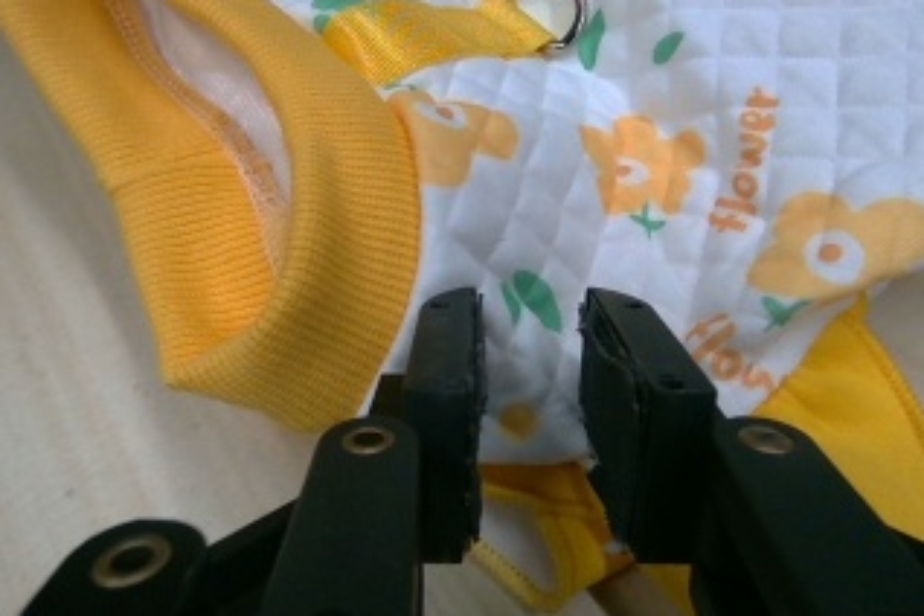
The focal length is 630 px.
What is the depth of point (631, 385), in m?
0.078
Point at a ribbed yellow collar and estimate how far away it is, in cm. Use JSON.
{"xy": [297, 201], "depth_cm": 8.8}
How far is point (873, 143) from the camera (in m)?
0.124
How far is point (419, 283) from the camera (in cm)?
9.4
